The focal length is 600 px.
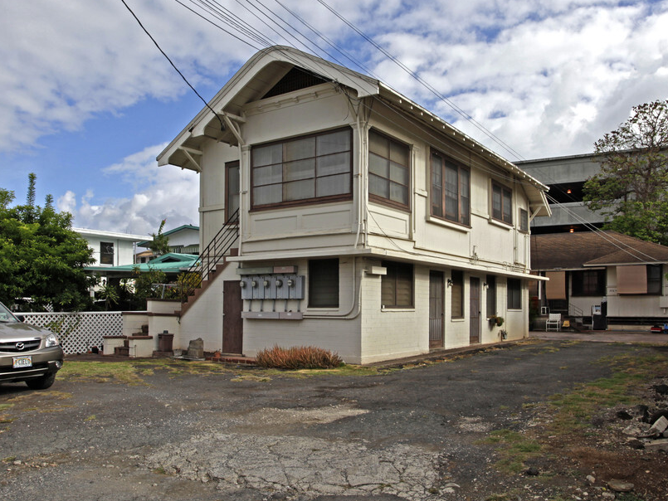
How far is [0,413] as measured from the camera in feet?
26.8

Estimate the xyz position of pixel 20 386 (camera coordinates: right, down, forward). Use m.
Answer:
(-5.48, 2.38, 10.44)

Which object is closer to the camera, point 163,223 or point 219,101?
point 219,101

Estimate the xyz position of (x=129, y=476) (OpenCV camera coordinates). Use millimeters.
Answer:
(-1888, 2079, 5522)

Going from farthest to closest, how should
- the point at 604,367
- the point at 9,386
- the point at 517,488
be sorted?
the point at 604,367 → the point at 9,386 → the point at 517,488

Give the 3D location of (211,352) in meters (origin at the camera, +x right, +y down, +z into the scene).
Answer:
(-3.32, 2.74, 16.16)

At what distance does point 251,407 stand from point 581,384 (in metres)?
6.05

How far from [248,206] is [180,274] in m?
4.33

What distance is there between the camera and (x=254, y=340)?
1540 centimetres

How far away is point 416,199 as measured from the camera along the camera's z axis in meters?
15.5

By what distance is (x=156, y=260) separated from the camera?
23.6 meters

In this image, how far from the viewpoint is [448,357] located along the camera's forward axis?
1588 cm

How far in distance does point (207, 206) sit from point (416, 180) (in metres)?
6.57

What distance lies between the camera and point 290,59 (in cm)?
1441

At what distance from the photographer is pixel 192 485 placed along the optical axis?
528cm

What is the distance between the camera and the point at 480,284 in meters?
20.0

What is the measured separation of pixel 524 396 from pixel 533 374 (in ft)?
9.65

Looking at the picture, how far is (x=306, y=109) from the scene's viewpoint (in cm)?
1481

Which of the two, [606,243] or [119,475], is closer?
[119,475]

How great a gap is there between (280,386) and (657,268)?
2267 cm

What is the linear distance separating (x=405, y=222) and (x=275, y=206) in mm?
3299

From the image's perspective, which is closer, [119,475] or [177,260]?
[119,475]

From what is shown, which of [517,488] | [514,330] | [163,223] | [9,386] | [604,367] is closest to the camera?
[517,488]
